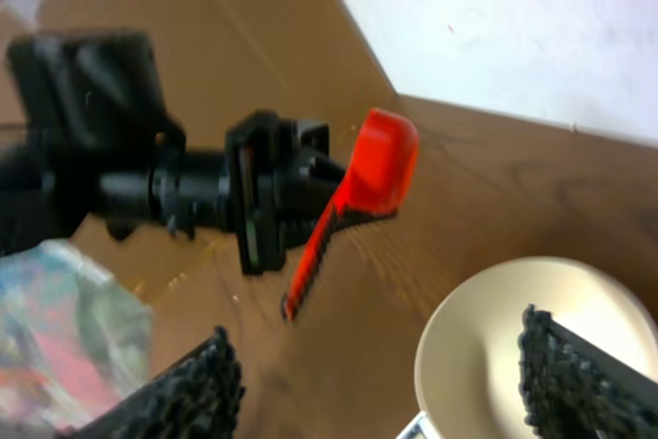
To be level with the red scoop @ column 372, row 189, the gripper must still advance 14 centimetres.
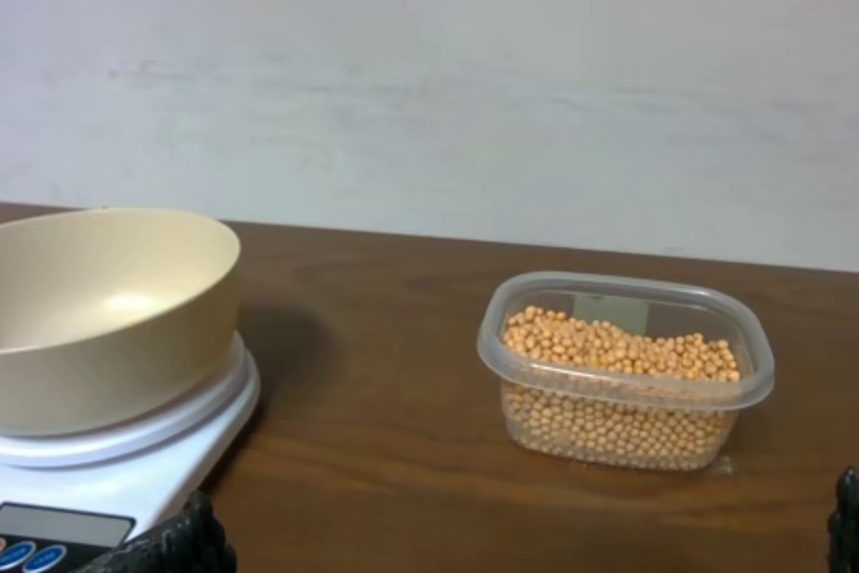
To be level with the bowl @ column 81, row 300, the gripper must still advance 27 centimetres.
